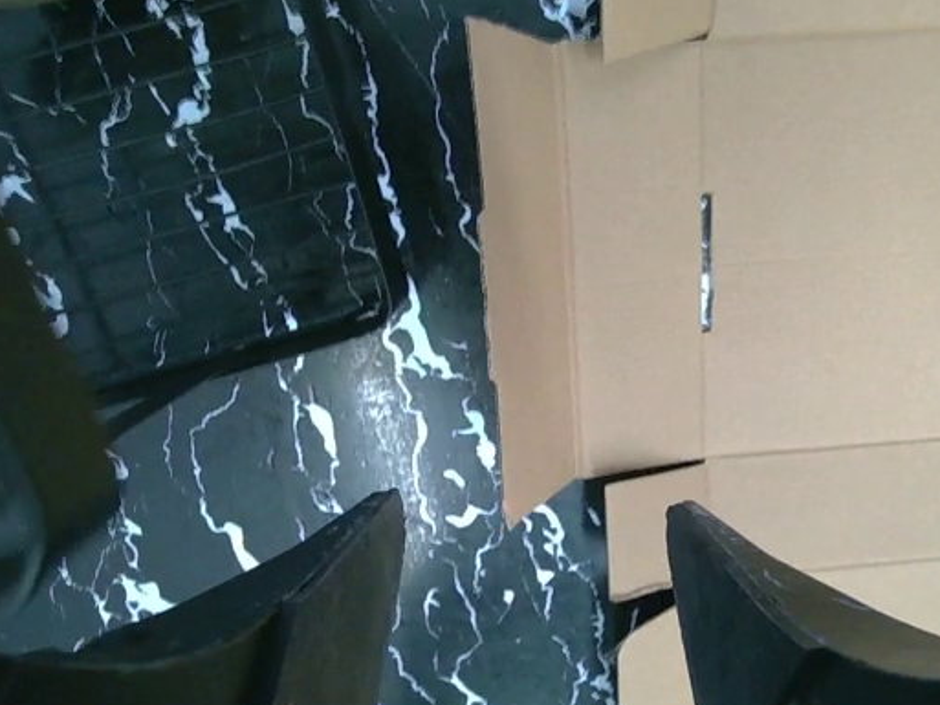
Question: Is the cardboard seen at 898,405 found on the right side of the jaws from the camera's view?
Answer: Yep.

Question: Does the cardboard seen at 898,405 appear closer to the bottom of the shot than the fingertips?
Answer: Nope.

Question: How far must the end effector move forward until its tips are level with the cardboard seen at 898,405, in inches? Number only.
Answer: 5.5

